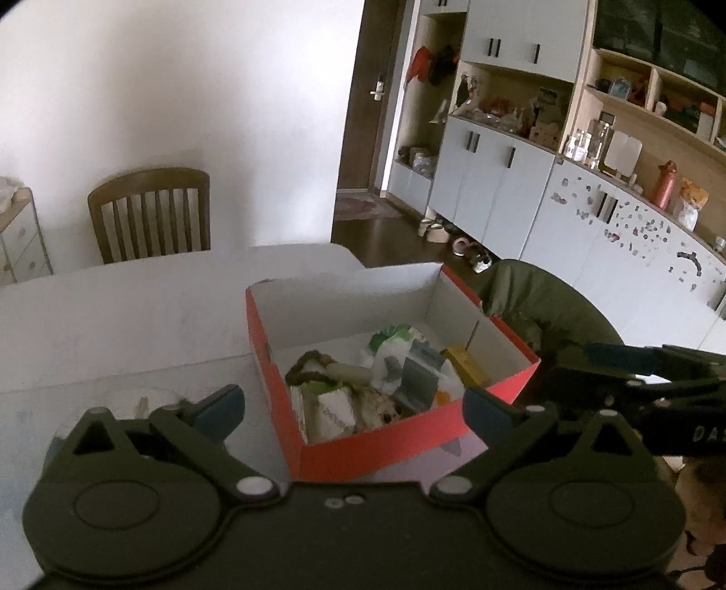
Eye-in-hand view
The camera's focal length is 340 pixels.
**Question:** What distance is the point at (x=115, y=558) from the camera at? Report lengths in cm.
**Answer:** around 3.4cm

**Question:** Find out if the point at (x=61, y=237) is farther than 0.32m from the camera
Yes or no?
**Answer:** yes

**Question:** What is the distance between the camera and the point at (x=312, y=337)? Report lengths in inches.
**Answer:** around 18.9in

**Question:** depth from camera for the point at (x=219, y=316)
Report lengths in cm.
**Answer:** around 46.6cm

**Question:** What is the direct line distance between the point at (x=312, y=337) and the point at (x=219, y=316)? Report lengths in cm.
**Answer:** around 13.7cm

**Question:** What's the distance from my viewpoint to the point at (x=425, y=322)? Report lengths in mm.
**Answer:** around 552mm

